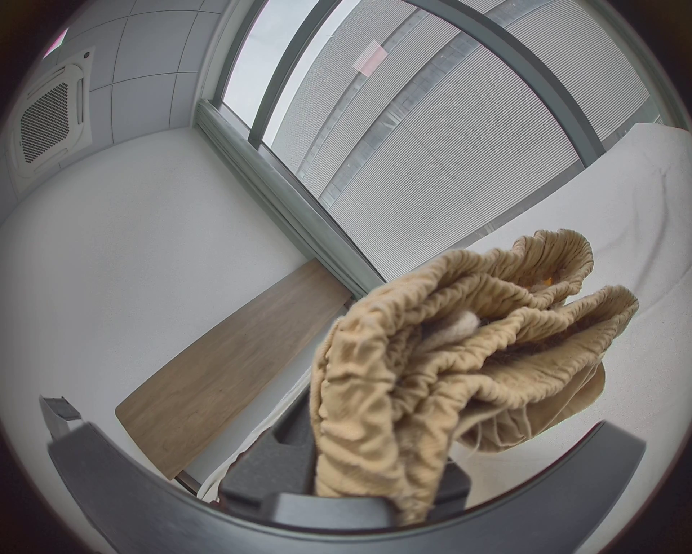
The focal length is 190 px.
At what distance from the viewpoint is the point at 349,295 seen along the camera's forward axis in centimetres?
134.2

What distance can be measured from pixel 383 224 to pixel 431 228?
0.281m

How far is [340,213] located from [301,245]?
1.217ft

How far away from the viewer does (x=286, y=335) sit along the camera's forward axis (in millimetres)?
983

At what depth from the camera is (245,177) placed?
125.3 cm

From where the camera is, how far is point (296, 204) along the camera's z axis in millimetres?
1157

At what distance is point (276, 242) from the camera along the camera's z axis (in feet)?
4.278

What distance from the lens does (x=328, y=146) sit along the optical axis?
1.016m

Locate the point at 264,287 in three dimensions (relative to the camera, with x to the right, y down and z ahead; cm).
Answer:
(-50.3, 5.7, 110.9)

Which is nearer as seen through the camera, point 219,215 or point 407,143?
point 407,143

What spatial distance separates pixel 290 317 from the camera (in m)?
1.046

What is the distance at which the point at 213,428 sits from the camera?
57.6cm

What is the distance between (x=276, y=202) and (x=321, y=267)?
56.1cm

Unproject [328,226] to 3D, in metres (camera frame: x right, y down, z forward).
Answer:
(-0.111, -0.337, 1.186)

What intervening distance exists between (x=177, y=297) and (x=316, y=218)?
0.945 metres

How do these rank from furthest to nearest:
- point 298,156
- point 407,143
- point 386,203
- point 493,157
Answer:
point 298,156, point 386,203, point 407,143, point 493,157

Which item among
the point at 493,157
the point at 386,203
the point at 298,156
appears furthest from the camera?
the point at 298,156

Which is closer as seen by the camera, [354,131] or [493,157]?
[493,157]

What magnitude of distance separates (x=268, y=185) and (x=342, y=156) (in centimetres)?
55.7

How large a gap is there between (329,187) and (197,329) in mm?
1144

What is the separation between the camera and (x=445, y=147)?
0.704 metres

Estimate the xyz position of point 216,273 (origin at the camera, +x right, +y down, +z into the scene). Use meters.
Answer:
(-0.758, -0.031, 0.966)
